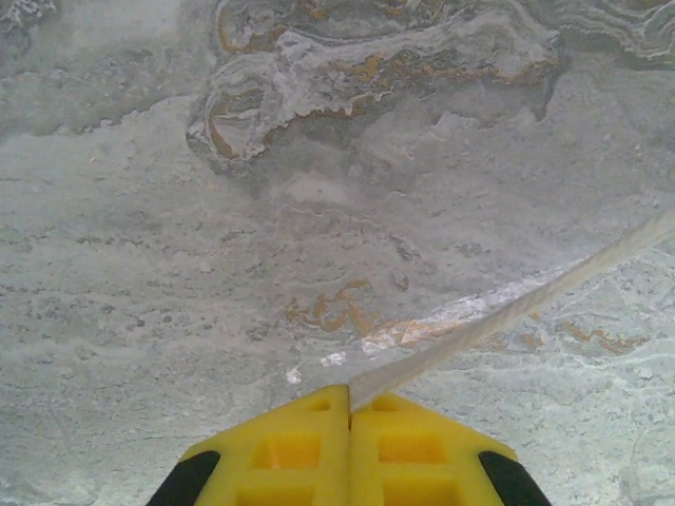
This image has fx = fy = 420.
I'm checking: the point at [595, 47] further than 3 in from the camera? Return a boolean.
True

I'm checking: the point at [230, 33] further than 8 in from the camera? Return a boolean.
False

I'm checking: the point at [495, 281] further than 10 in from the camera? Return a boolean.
False

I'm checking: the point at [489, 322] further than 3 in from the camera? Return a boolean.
True

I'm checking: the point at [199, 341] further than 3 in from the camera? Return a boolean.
True

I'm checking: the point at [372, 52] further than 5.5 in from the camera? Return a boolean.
False

